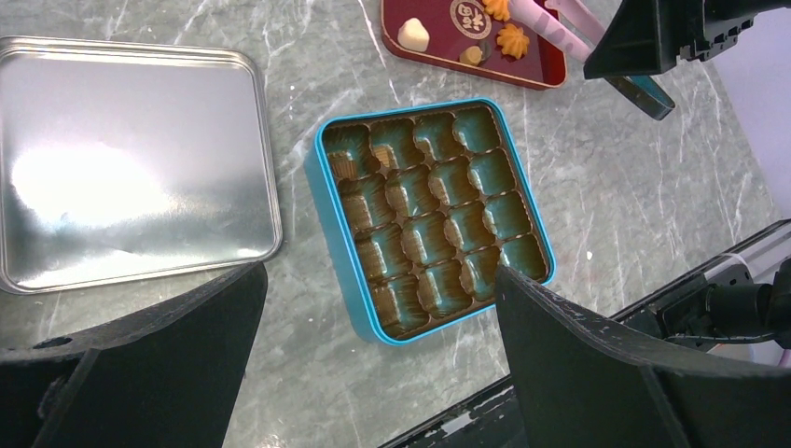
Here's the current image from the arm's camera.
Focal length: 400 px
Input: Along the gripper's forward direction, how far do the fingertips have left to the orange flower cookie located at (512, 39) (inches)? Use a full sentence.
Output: Depth-wise, along the approach, the orange flower cookie located at (512, 39) lies in front of the fingers by 15.4 in.
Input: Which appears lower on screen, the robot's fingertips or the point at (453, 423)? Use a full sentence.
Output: In the frame, the point at (453, 423) appears lower than the robot's fingertips.
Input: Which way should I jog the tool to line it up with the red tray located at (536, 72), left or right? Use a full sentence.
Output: The lateral correction needed for the red tray located at (536, 72) is to the right.
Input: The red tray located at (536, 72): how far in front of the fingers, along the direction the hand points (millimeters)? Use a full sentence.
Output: To be level with the red tray located at (536, 72), the gripper must still advance 381 mm.
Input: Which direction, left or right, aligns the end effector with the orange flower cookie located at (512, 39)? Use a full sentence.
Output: For alignment with the orange flower cookie located at (512, 39), the direction of travel is right.
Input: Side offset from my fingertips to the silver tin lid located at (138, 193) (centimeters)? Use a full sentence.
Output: The off-center distance of the silver tin lid located at (138, 193) from the gripper centerline is 19.0 cm left.
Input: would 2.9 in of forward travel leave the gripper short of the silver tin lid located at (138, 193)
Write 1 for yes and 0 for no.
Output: 1
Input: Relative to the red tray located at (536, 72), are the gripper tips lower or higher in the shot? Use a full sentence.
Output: The gripper tips are lower in the shot.
